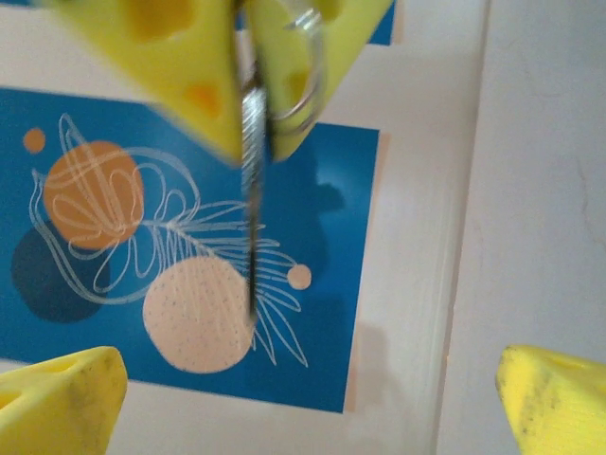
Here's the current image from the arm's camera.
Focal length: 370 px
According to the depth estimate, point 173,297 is 21.8 inches from the camera.
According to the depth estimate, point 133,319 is 21.9 inches from the camera.
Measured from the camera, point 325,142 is 21.5 inches away.
